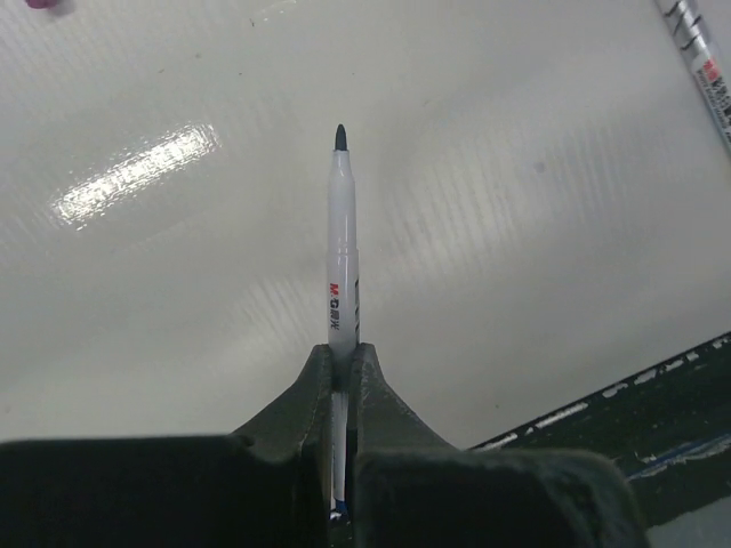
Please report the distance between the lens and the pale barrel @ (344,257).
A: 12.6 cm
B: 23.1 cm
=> A
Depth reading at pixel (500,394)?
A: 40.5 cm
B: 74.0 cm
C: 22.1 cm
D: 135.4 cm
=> C
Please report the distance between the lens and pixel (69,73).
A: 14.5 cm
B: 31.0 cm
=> A
